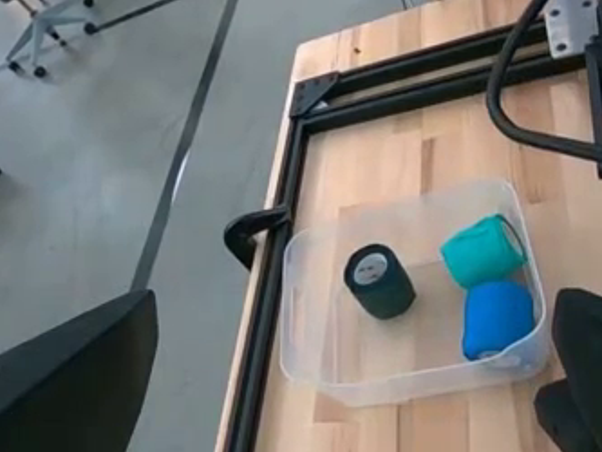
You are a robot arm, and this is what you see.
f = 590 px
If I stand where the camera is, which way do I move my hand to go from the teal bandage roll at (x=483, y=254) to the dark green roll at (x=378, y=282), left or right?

left

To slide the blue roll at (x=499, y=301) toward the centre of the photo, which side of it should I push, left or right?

right

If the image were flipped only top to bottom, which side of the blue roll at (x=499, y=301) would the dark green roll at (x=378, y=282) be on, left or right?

left

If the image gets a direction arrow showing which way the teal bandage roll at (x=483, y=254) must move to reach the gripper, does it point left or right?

left

